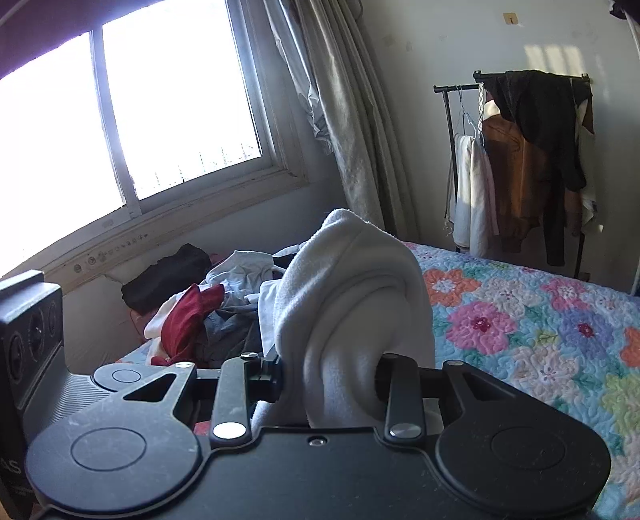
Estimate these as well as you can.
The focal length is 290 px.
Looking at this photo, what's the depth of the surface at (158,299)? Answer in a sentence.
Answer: I'd say 32.3 inches.
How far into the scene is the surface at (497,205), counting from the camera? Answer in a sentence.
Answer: It's 34.6 inches away.
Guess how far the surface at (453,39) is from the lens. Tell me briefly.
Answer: Approximately 35.6 inches.
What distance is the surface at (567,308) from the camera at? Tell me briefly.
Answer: Approximately 19.6 inches.
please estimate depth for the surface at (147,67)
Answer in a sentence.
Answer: The surface at (147,67) sits about 35.1 inches away.
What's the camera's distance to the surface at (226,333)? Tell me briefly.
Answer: Close to 21.4 inches.
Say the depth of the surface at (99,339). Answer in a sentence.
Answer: It's about 36.8 inches away.
